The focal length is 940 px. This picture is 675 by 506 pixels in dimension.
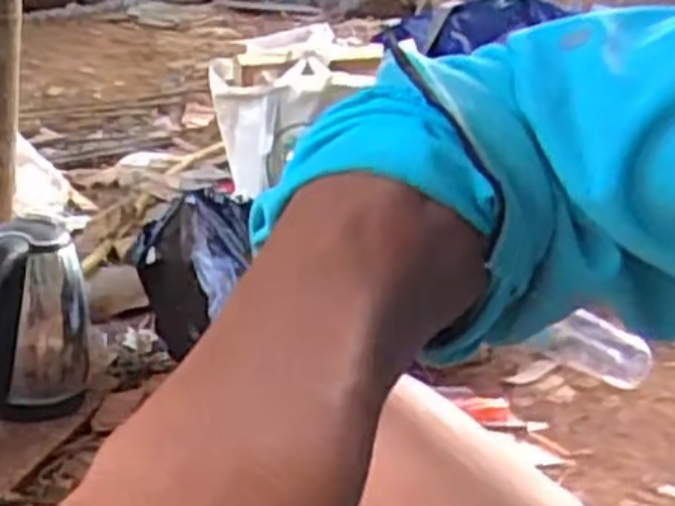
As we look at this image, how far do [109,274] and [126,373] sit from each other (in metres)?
0.337

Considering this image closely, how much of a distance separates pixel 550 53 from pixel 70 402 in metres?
0.863

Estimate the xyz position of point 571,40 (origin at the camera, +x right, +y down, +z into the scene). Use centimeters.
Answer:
(8.0, -7.5, 35.3)

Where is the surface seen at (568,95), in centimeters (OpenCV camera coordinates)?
(7.4, -5.2, 33.1)

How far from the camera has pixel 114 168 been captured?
208.5cm

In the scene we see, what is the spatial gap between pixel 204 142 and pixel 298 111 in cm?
65.1

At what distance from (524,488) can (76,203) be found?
1.462 m

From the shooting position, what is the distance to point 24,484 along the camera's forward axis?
974 mm

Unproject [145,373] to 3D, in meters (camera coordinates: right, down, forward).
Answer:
(-0.256, 0.162, 1.239)

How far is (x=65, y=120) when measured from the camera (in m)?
2.385

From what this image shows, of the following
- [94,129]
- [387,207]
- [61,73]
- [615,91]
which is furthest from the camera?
[61,73]

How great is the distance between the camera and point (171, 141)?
7.552 feet

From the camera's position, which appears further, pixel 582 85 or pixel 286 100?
pixel 286 100

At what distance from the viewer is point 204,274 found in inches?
45.94

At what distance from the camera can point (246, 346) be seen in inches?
9.20

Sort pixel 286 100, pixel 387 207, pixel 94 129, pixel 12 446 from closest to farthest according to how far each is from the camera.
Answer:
pixel 387 207
pixel 12 446
pixel 286 100
pixel 94 129

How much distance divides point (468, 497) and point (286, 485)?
0.320 meters

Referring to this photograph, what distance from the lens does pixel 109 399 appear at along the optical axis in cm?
111.9

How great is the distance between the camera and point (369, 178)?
0.302 meters

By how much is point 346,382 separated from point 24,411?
920mm

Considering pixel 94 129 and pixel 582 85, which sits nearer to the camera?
pixel 582 85

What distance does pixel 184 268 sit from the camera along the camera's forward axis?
124.0 cm

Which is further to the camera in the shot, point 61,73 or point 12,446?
point 61,73
